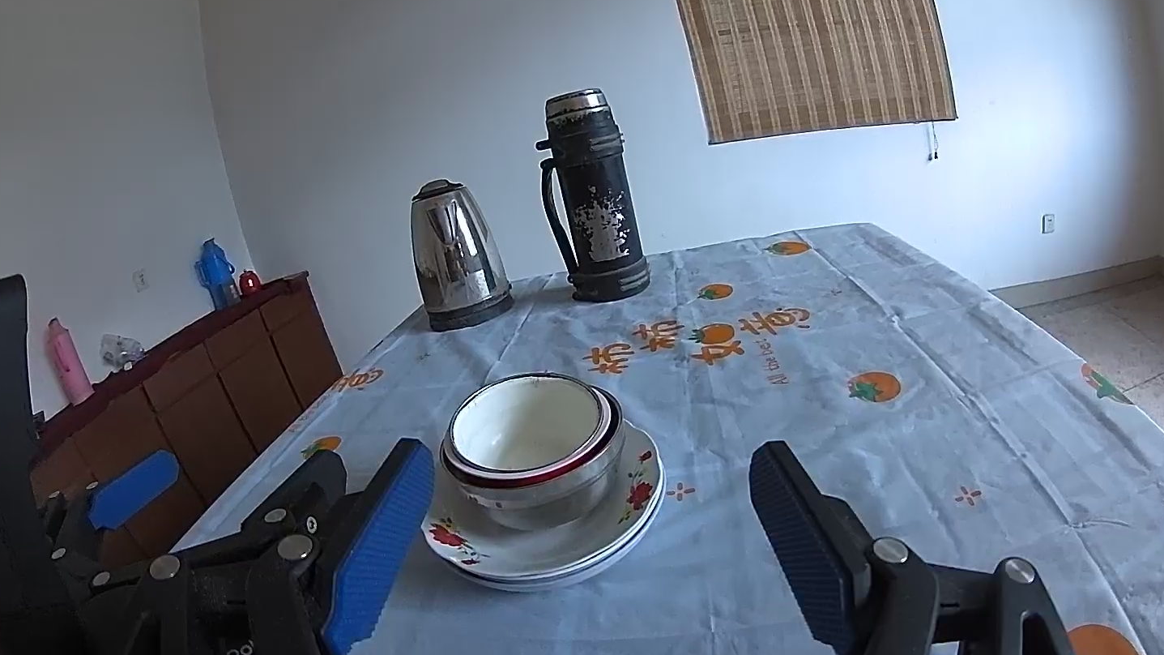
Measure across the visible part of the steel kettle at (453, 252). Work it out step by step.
True size ≈ 14.4 cm
Endpoints: (415, 265), (492, 240)
Size in pixels = sqrt((492 - 415)^2 + (265 - 240)^2) = 81 px
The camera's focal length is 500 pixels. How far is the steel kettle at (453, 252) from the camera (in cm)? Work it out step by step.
Distance = focal length * true size / size in pixels = 500 * 14.4 / 81 = 88.9 cm
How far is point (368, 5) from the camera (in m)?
1.848
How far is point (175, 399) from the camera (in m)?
1.483
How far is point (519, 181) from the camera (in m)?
2.072
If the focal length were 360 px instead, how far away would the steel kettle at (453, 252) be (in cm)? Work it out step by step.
Distance = focal length * true size / size in pixels = 360 * 14.4 / 81 = 64.0 cm
